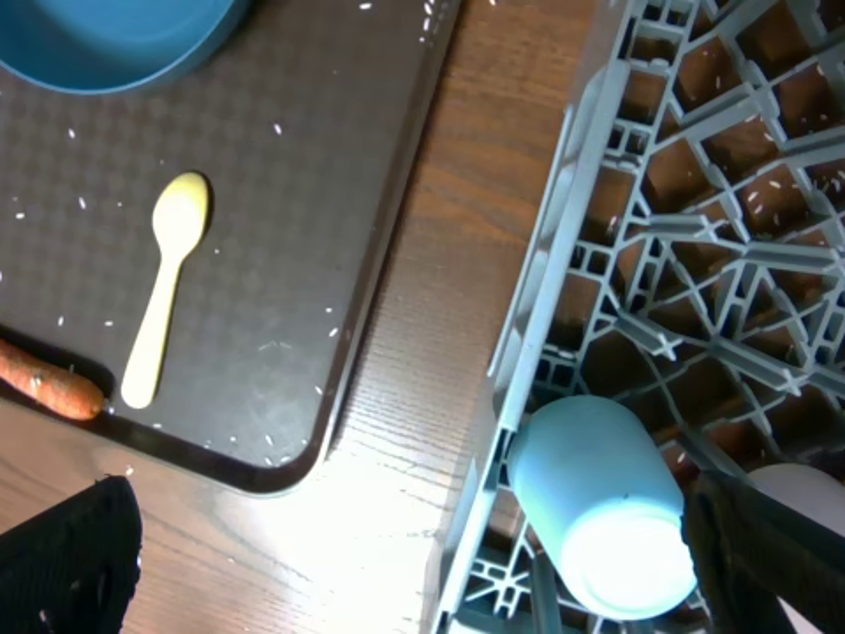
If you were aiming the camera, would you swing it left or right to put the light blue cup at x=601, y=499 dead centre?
Right.
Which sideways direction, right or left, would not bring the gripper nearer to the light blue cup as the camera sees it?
Left.
